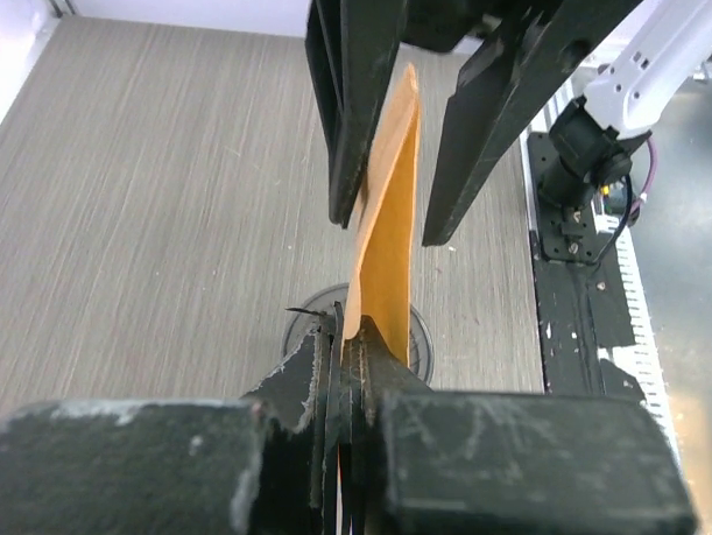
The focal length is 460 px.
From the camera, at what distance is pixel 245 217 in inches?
21.94

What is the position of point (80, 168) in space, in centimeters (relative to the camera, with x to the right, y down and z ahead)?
(-35.2, -12.7, 57.7)

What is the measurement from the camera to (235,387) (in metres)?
0.47

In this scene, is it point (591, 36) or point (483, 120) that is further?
point (483, 120)

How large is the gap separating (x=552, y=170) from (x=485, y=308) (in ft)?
0.63

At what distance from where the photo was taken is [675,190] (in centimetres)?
61.1

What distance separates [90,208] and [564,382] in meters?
0.58

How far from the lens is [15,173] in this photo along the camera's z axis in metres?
0.57

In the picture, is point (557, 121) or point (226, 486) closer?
point (226, 486)

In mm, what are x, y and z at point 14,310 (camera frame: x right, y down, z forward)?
(-372, 47, 490)

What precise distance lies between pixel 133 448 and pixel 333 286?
1.591 feet

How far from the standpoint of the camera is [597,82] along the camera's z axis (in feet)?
1.48

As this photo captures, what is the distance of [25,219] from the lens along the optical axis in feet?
1.77

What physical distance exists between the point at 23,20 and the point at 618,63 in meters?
0.80

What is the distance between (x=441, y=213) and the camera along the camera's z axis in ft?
0.56

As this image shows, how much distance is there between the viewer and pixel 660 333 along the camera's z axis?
0.52m

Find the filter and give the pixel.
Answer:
(387, 217)

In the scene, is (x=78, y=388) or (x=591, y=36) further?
(x=78, y=388)
